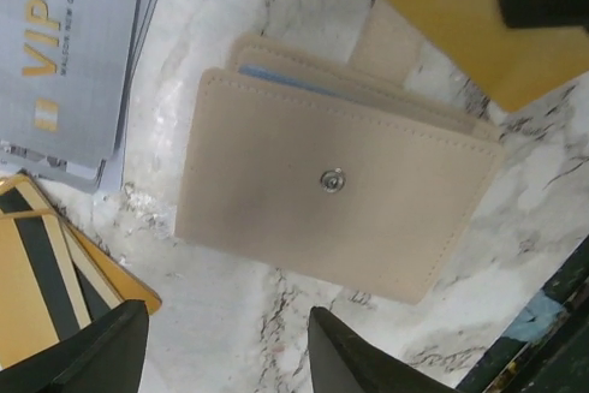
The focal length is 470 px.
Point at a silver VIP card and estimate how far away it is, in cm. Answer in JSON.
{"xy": [49, 28], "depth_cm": 16.3}
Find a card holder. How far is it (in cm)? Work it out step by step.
Position in the image: (380, 236)
Endpoints: (190, 138), (469, 219)
Apparent size = √((469 − 190)² + (219 − 138)²) = 291 px
Actual size ≈ 10.5 cm
Depth = focal length × actual size ÷ apparent size = 470 × 10.5 ÷ 291 = 17.0 cm
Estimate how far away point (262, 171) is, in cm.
16.5
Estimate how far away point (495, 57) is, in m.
0.158
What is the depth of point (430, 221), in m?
0.172
